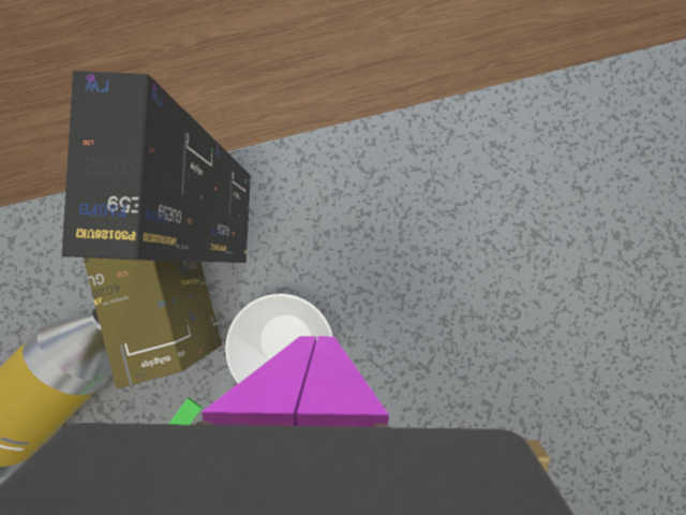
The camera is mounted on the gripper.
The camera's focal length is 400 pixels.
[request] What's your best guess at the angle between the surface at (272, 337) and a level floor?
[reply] 0 degrees
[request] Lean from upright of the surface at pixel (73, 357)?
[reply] 52 degrees
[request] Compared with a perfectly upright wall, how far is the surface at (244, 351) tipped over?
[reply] 31 degrees
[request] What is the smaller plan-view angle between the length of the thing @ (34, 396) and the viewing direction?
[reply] 44 degrees
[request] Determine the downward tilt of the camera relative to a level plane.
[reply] 89 degrees
